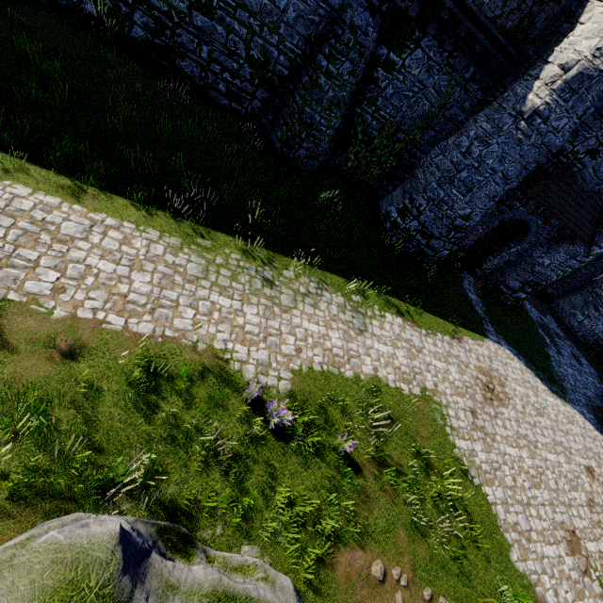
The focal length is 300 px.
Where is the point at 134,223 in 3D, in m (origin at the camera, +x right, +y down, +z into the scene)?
(-4.35, -2.02, 7.84)

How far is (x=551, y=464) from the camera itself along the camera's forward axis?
11.8 metres

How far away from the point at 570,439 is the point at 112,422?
18038mm

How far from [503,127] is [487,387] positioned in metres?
10.3

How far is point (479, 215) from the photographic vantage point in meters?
14.2

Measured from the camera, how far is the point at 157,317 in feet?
22.5

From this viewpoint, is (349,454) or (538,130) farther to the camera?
(538,130)

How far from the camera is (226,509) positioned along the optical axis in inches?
218

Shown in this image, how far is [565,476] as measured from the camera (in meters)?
11.9

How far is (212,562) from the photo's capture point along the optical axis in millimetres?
4852

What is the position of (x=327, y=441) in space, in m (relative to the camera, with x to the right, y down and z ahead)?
(0.63, 3.39, 7.31)

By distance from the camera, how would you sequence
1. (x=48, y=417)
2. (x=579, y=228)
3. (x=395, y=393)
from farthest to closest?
1. (x=579, y=228)
2. (x=395, y=393)
3. (x=48, y=417)

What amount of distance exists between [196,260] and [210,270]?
463mm

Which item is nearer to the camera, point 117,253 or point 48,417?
point 48,417

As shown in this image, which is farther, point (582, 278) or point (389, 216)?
point (582, 278)

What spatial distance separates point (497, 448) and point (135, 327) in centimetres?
1205

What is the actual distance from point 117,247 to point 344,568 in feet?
28.1

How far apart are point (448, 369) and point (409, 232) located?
705 centimetres

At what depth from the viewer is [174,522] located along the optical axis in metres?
5.05

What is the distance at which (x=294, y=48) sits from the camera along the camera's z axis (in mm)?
12211

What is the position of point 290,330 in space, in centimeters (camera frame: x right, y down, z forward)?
(-31, 82, 862)

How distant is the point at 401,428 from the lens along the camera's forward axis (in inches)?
344

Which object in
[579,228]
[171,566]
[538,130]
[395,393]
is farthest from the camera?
[579,228]
